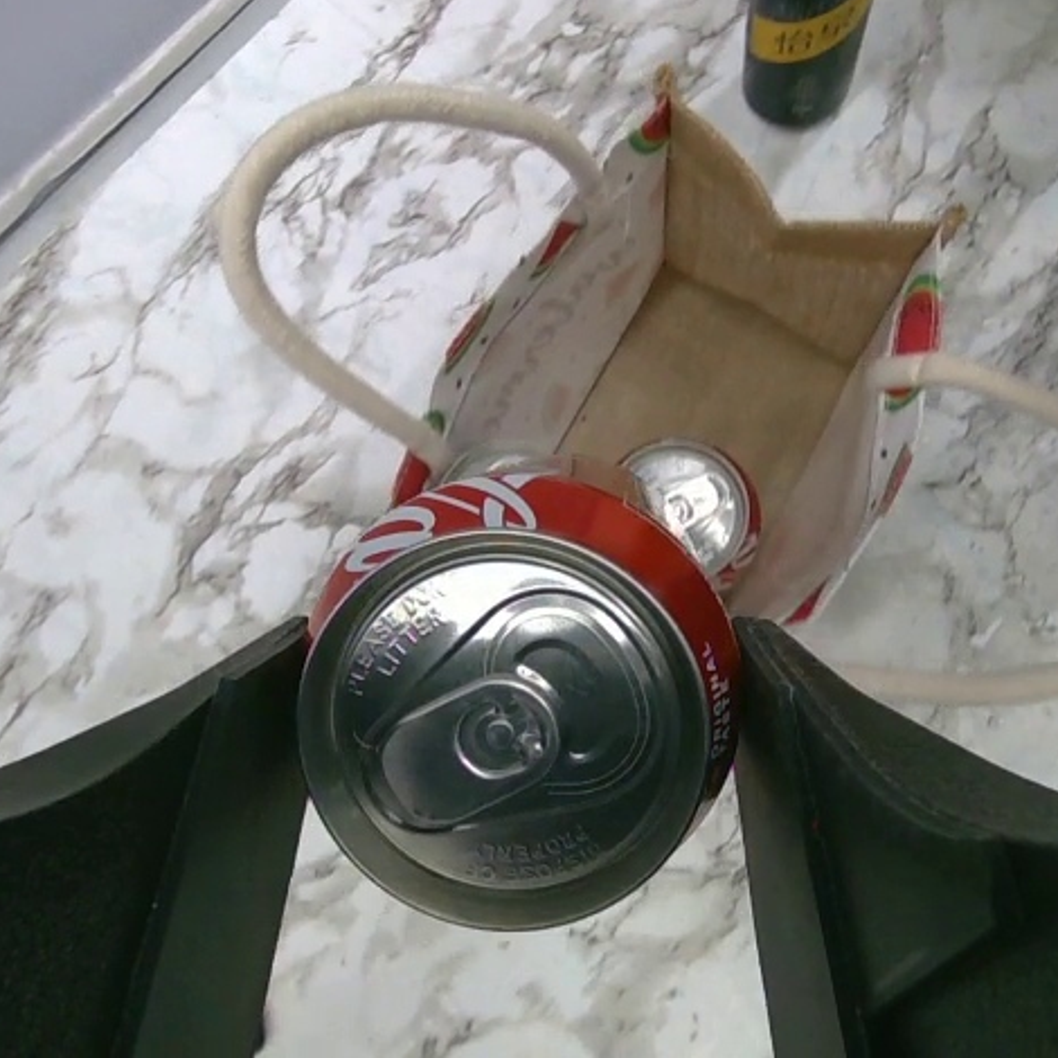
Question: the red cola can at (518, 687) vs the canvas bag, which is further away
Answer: canvas bag

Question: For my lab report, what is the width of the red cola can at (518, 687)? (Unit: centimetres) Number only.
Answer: 6.1

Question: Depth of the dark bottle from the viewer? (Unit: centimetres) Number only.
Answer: 38.4

